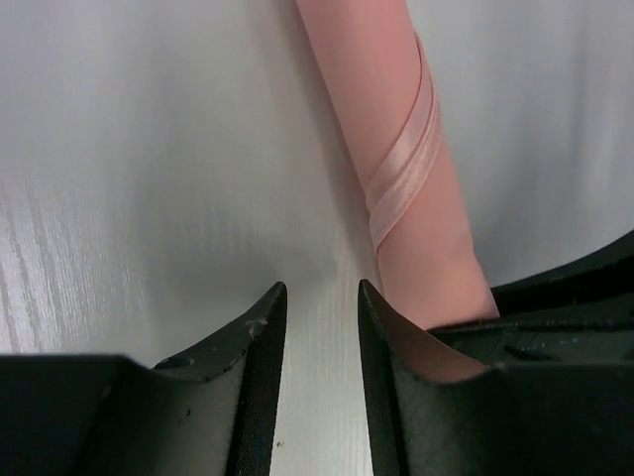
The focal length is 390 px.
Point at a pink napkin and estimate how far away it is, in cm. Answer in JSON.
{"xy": [364, 40], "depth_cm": 13.1}
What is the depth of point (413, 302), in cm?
15.3
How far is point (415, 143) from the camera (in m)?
0.137
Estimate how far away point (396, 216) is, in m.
0.142
